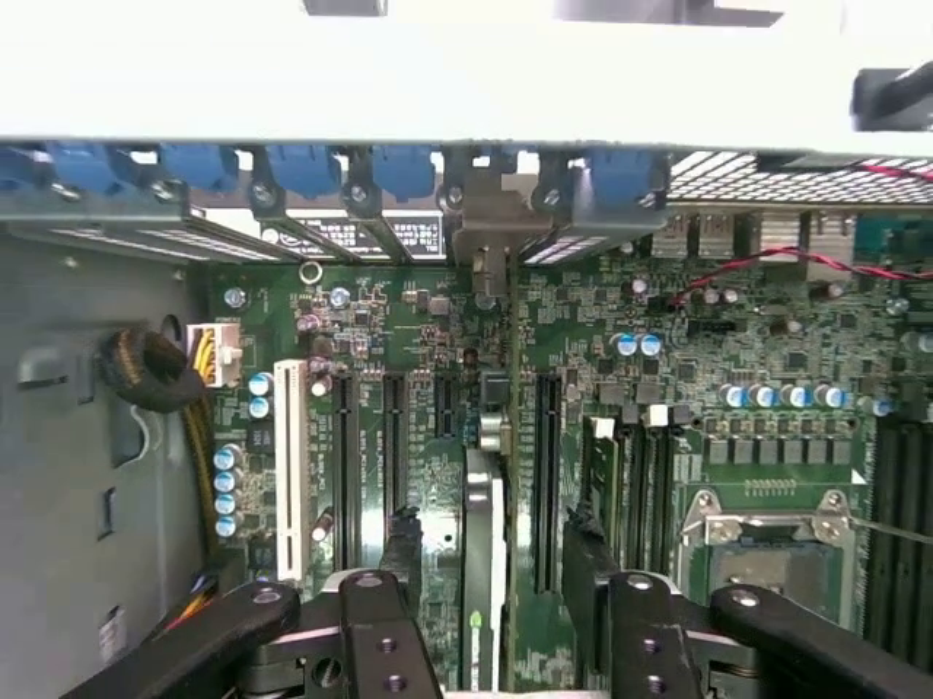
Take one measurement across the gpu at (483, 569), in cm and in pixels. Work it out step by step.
True span ≈ 1.1 cm
Edges: (465, 569), (504, 570)
Span in pixels = √((504 - 465)² + (570 - 569)²) = 39 px
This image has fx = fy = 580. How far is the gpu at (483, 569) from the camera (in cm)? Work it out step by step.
Distance from the camera = focal length · true span / span in pixels = 580 · 1.1 / 39 = 16.4 cm
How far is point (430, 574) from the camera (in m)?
0.238
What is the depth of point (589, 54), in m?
0.079
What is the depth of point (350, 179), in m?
0.119
